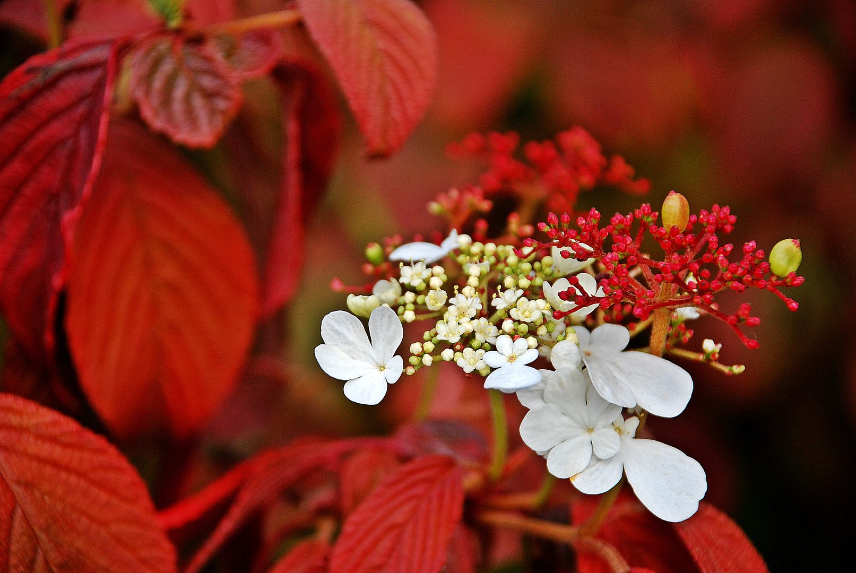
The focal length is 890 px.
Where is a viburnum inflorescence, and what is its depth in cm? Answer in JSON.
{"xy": [572, 309], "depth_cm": 16.4}
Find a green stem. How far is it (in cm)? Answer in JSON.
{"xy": [498, 434], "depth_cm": 20.1}
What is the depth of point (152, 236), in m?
0.224
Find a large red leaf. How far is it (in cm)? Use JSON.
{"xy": [158, 291], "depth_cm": 22.3}
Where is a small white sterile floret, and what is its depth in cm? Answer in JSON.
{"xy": [648, 474], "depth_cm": 16.4}
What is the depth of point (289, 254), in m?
0.236
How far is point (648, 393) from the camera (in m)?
0.160
